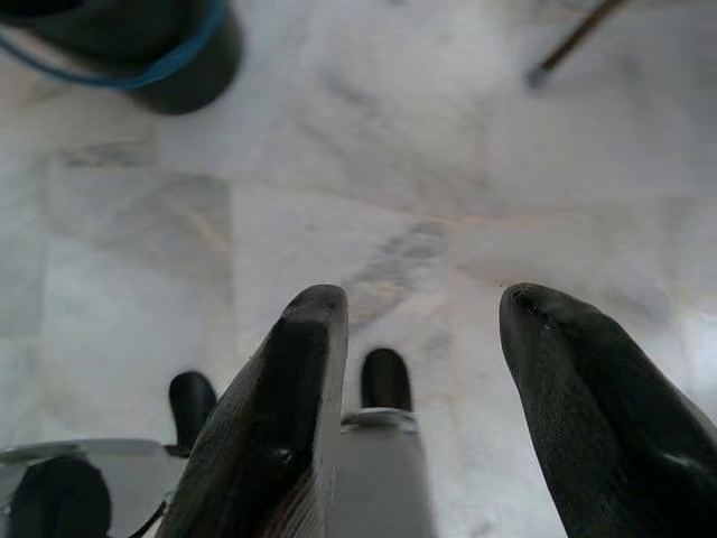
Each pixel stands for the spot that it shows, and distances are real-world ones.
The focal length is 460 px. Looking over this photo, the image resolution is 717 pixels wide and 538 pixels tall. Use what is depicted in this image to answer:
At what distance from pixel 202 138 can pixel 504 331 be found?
755 millimetres

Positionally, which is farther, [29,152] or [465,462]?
[29,152]

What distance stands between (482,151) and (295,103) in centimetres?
30.5

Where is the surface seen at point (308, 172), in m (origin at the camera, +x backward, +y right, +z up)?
(-0.712, -0.074, 0.141)

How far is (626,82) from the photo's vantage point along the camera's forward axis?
81.7cm

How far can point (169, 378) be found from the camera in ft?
2.304

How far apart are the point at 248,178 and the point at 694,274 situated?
0.692 m

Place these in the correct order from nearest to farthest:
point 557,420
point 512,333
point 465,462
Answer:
point 557,420 → point 512,333 → point 465,462

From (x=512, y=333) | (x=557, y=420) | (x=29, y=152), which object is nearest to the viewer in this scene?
(x=557, y=420)

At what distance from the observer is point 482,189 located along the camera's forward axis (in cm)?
68.9

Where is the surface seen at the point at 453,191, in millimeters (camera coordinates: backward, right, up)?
(-691, 148, 108)

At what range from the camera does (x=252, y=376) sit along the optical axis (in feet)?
0.209

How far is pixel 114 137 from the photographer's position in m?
0.814

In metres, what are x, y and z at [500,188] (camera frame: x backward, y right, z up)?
(-0.689, 0.220, 0.111)

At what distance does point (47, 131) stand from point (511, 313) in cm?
99.4

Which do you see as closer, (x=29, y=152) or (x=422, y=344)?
(x=422, y=344)

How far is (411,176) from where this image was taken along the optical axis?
697mm

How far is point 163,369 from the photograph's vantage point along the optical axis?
0.704 metres

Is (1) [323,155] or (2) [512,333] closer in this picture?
(2) [512,333]

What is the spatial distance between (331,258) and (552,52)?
515 mm

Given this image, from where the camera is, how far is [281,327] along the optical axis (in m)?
0.072

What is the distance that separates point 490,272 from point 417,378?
0.625ft

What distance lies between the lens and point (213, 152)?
2.451ft
